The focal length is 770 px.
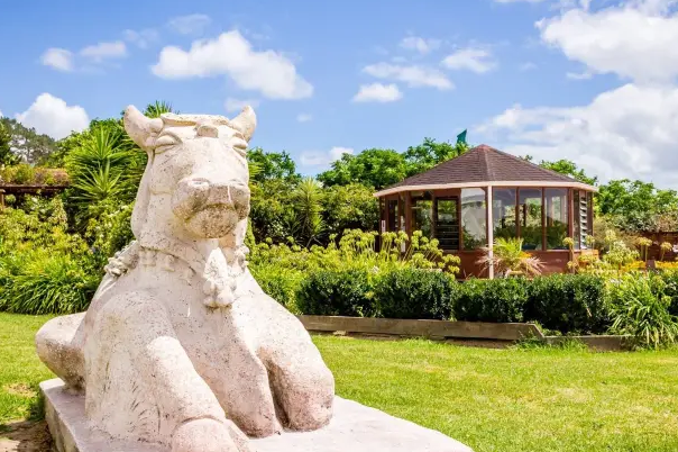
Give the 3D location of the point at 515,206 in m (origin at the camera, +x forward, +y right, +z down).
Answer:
(19.31, 4.44, -0.49)

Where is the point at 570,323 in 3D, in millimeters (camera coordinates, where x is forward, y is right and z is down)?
(9890, 2978, 1248)

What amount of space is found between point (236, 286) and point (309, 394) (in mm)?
685

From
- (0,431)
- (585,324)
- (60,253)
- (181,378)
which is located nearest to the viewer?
(181,378)

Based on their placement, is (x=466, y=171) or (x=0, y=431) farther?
(x=466, y=171)

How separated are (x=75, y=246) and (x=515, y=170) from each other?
36.9ft

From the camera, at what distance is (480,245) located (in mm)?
19881

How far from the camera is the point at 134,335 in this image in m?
3.77

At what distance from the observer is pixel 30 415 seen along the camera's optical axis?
6.07 metres

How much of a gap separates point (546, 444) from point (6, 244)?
12.6 metres

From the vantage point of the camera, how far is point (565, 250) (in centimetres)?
1949

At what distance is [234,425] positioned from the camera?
145 inches

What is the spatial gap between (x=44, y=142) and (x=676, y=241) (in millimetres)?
51145

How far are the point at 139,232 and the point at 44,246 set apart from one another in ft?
39.2

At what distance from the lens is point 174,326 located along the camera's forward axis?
386 cm

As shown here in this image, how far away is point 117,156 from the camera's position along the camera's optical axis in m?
18.5

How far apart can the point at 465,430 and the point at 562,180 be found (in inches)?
595

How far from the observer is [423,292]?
10528 mm

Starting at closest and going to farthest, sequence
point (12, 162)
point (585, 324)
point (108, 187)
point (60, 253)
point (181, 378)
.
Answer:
point (181, 378) → point (585, 324) → point (60, 253) → point (108, 187) → point (12, 162)

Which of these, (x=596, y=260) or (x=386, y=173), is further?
(x=386, y=173)

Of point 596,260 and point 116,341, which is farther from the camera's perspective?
point 596,260

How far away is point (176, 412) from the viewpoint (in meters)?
3.56

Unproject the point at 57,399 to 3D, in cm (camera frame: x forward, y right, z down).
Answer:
(491, -181, 112)
